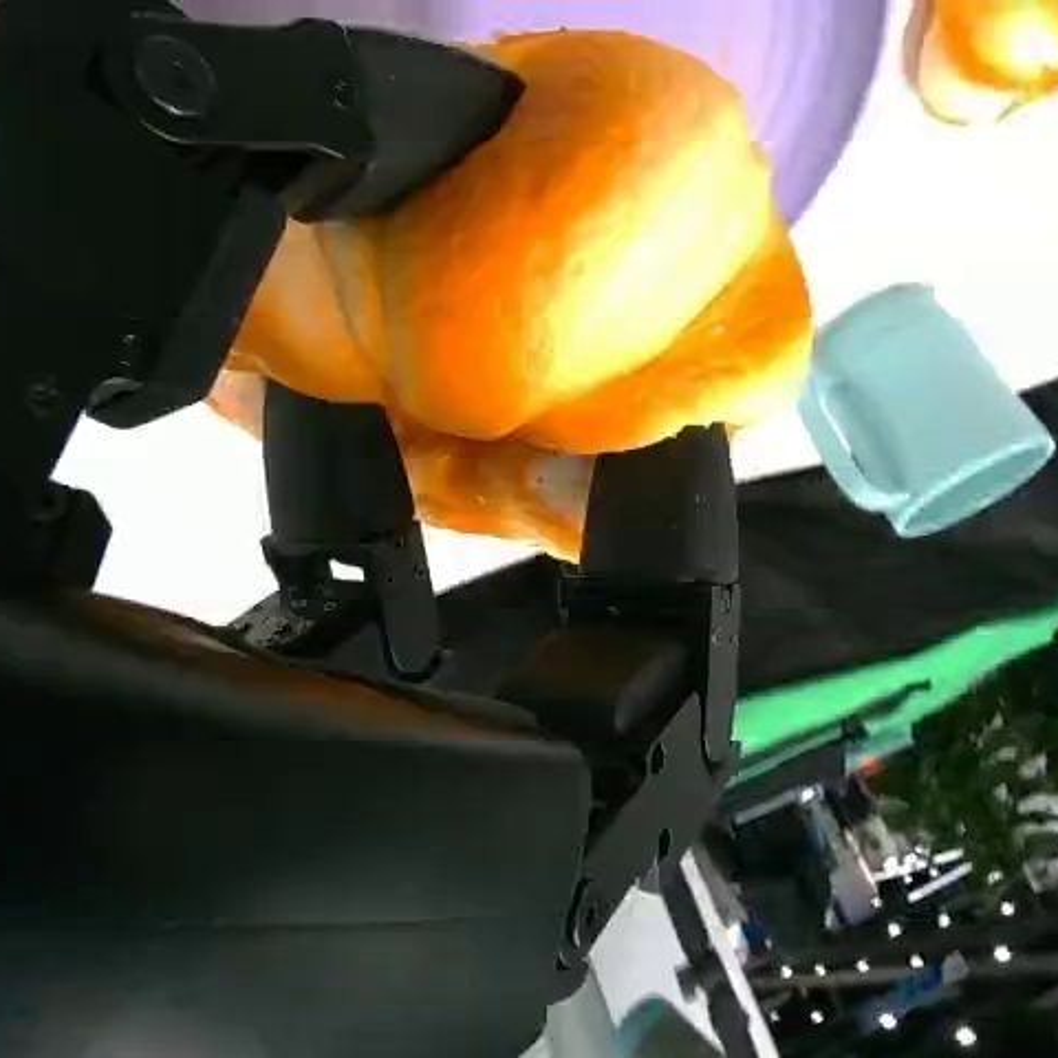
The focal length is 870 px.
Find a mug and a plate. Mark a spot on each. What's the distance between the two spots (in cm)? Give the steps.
Mug: pixel (918, 422), depth ≈ 36.6 cm
Plate: pixel (805, 56), depth ≈ 23.0 cm
Gap in the image plane ≈ 11.2 cm
Depth gap = 36.6 − 23.0 = 13.6 cm
Straight-line distance = √(gap in the image plane² + depth gap²) = √(11.2² + 13.6²) = 17.6 cm
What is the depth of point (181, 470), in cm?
29.4
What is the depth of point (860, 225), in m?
0.336
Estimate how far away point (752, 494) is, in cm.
85.6
